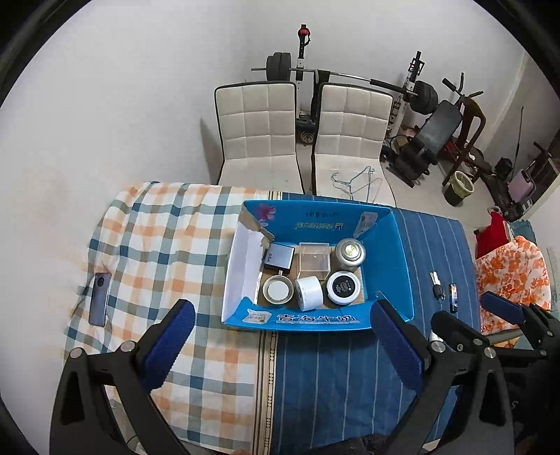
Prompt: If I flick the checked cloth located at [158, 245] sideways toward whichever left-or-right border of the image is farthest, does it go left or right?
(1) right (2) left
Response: 1

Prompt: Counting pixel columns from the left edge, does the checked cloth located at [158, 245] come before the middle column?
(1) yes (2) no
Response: 1

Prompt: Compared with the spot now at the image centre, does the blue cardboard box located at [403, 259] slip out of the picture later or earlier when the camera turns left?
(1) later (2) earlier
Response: 2

